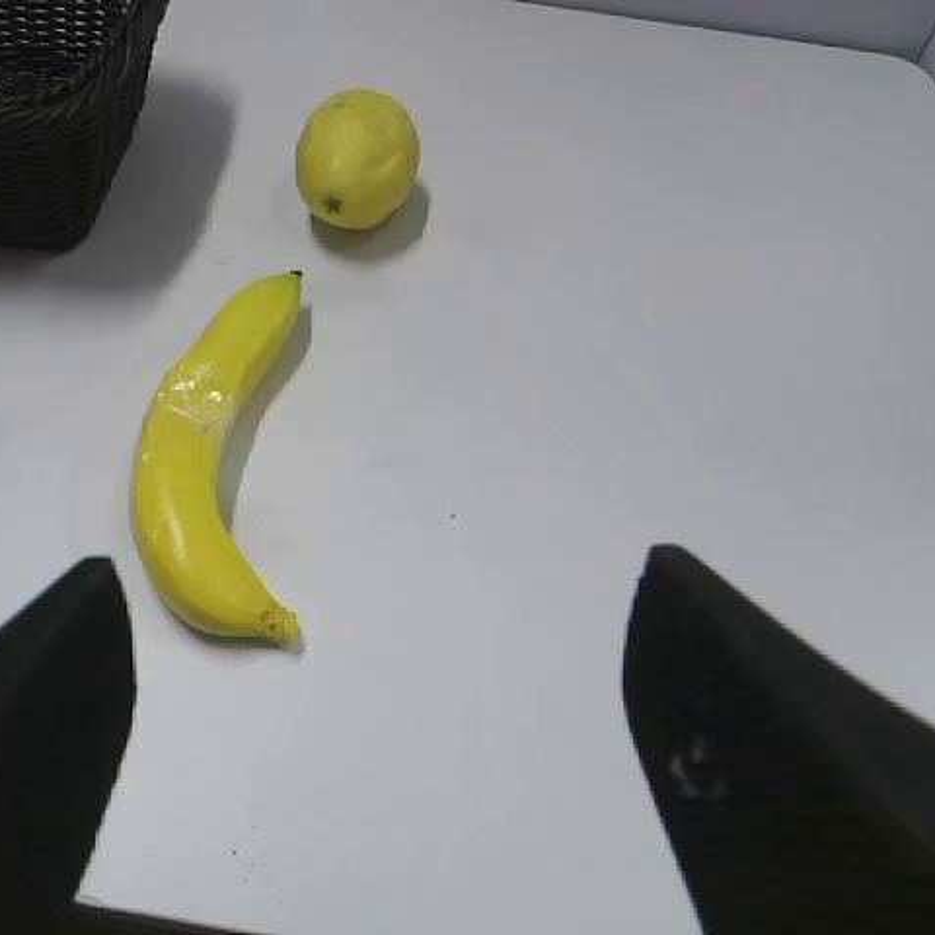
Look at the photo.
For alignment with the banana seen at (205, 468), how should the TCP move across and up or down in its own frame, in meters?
Move 0.067 meters to the left and 0.095 meters down.
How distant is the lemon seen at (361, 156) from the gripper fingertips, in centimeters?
Approximately 36.7 centimeters.
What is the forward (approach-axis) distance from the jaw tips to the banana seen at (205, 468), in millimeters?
Looks like 238 millimeters.
